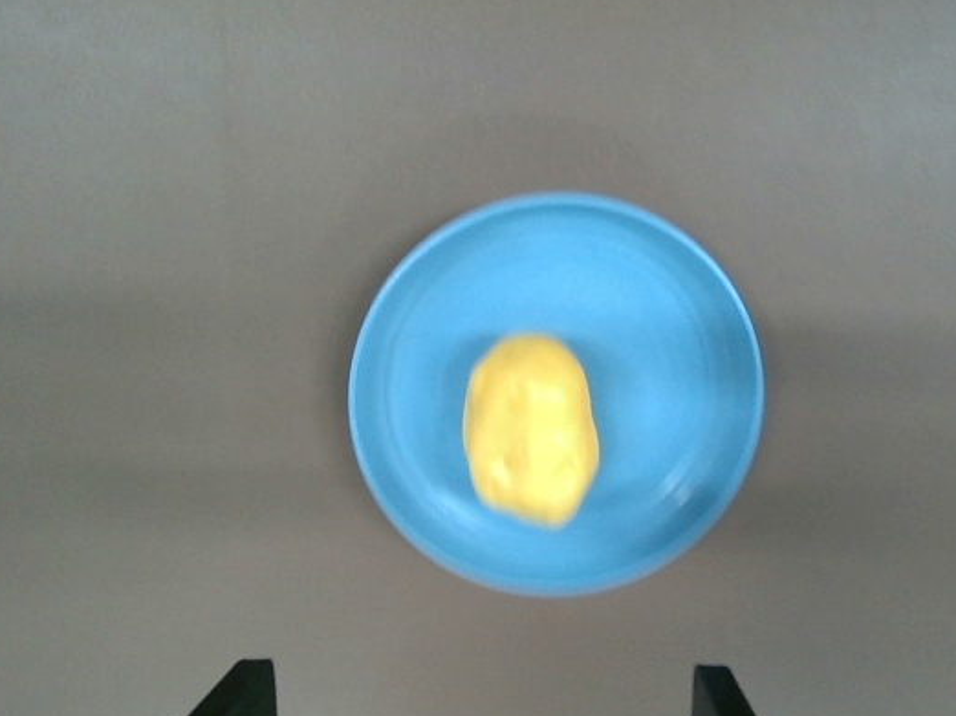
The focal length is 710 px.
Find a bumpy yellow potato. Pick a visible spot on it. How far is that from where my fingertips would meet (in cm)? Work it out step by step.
Where the fingertips would meet: pixel (490, 678), depth: about 16.4 cm
Bumpy yellow potato: pixel (530, 434), depth: about 30.8 cm
Ahead = object depth - fingertip depth = 30.8 - 16.4 = 14.4 cm
Right of the fingertips: about 0.8 cm
Down from the fingertips: about -5.3 cm
Total distance = sqrt(ahead^2 + right^2 + down^2) = sqrt(14.4^2 + 0.8^2 + (-5.3)^2) = 15.4 cm
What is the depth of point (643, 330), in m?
0.341
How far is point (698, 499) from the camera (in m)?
0.360
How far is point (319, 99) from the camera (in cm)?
30.8
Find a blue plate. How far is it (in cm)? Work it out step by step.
Pixel: (588, 270)
Edges: (350, 394), (762, 394)
Apparent span = 762 - 350 = 412 px
True span: about 19.5 cm
Distance = focal length * true span / apparent span = 710 * 19.5 / 412 = 33.6 cm
